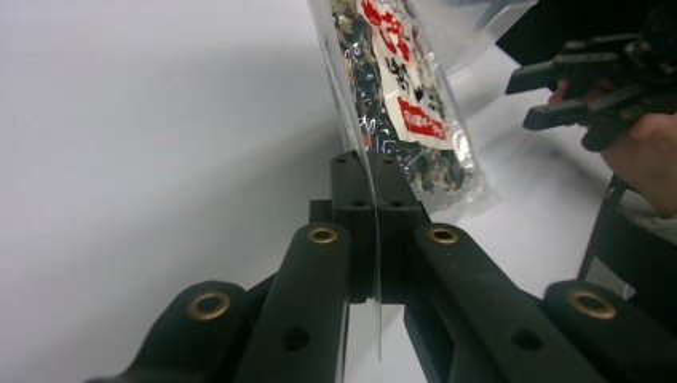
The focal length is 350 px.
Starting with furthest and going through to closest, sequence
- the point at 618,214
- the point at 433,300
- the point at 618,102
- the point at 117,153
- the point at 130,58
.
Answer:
the point at 618,214 > the point at 618,102 > the point at 130,58 > the point at 117,153 > the point at 433,300

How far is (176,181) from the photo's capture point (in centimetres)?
18.6

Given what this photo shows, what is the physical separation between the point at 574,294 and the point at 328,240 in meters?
0.048

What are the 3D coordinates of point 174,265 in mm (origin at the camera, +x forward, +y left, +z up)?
(162, 76, -35)

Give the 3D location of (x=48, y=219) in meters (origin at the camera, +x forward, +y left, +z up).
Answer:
(0.151, 0.127, -0.013)

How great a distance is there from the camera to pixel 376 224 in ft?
0.294

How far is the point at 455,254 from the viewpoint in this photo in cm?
7.1

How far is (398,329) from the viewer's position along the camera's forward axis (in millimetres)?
190

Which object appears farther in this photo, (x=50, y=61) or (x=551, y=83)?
(x=551, y=83)

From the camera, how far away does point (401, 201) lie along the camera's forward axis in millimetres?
91

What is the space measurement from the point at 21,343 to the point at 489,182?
1.048ft

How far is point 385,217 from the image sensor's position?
8.7cm

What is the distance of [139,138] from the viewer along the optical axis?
192 millimetres

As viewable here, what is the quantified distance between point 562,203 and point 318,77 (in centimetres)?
27.0

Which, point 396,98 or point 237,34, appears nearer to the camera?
point 396,98

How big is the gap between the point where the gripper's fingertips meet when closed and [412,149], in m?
0.087

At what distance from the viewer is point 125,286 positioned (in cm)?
14.8

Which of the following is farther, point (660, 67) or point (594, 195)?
point (594, 195)

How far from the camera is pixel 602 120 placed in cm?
27.7

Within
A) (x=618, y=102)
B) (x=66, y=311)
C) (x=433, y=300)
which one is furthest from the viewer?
(x=618, y=102)

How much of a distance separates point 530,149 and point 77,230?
40.8 cm

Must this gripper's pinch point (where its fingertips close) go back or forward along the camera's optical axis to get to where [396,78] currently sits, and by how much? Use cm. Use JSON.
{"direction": "forward", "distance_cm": 7.3}

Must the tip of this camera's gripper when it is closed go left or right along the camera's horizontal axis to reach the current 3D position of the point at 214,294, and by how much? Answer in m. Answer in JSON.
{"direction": "left", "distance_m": 0.032}

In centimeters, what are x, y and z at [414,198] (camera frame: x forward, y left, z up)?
(9.3, -2.1, -0.2)

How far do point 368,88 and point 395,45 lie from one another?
0.041 m

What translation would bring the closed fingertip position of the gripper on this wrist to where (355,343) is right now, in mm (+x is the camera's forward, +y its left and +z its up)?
(63, 1, -71)

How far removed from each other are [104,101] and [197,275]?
0.118 meters
